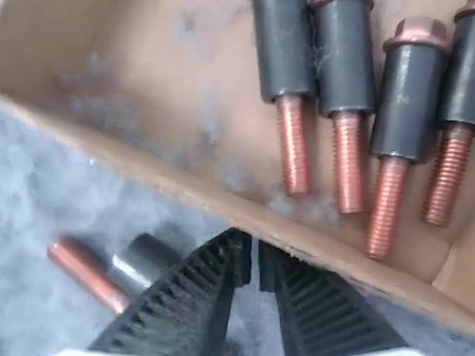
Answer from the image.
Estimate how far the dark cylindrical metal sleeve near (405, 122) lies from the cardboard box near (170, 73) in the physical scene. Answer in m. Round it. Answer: 0.08 m
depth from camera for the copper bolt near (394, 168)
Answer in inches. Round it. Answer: 5 in
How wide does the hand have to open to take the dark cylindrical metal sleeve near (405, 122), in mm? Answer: 17 mm
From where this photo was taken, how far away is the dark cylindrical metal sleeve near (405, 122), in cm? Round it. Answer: 12 cm
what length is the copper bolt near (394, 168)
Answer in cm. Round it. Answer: 3 cm
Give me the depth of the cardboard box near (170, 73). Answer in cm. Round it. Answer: 14 cm
